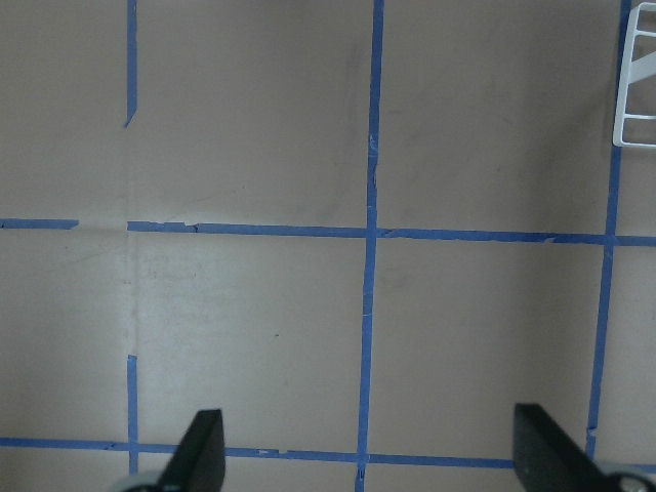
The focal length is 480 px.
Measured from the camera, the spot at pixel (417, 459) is 50.5 centimeters away.
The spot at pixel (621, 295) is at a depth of 48.2 centimeters.
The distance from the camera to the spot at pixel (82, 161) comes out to 48.6 centimeters.
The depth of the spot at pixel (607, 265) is 47.9 centimeters.
